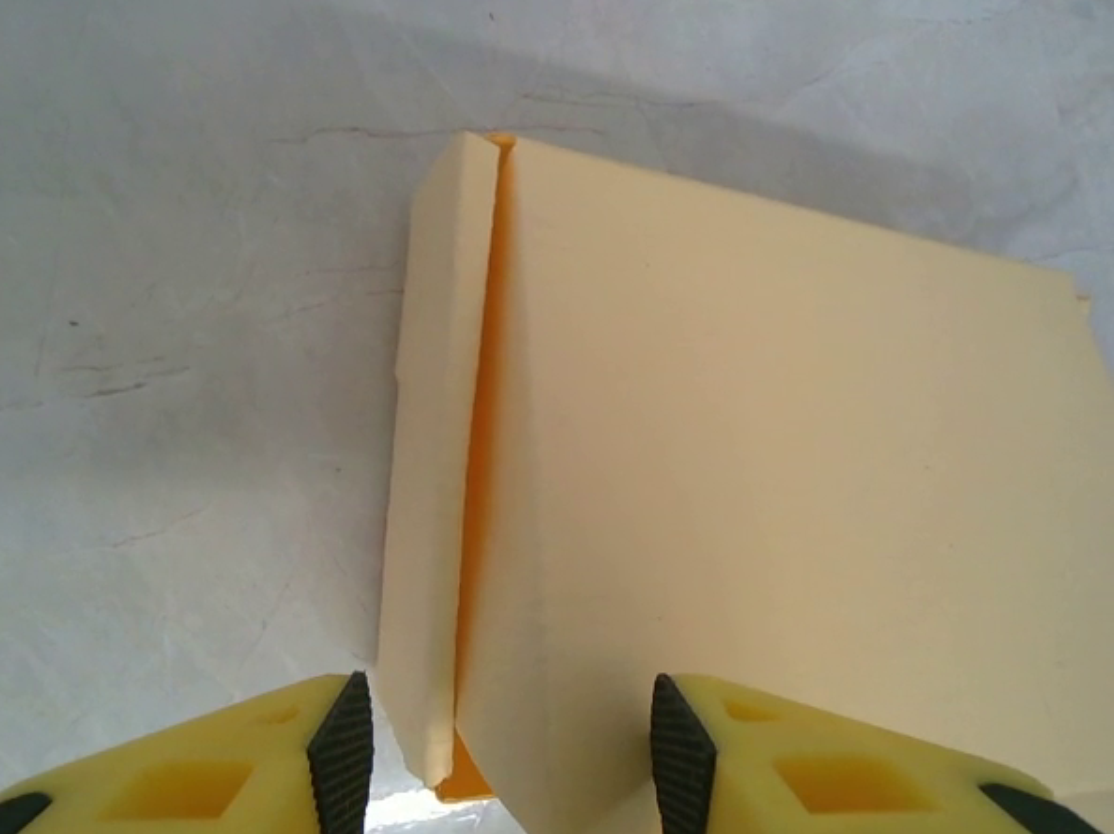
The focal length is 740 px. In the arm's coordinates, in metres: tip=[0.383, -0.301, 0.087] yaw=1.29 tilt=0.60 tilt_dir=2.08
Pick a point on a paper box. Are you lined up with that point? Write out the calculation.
Paper box: at (741, 437)
Going straight down, the gripper lands at: (436, 652)
Gap right in the picture ≈ 0.048 m
Gap up in the picture ≈ 0.033 m
Picture right, in the arm's axes = (cos(yaw), sin(yaw)) = (cos(1.29), sin(1.29)) = (0.277, 0.961)
Picture up, in the arm's axes = (-sin(yaw), cos(yaw)) = (-0.961, 0.277)
Move = gap right × picture right + gap up × picture up = 0.048 × (0.277, 0.961) + 0.033 × (-0.961, 0.277) = (-0.018, 0.055) m
Target = tip + move = (0.383, -0.301) + (-0.018, 0.055) = (0.365, -0.246) m
Length of the move = √((-0.018)² + 0.055²) = 0.058 m
Lined up (within 0.02 m)? 0.058 ≥ 0.02, so no
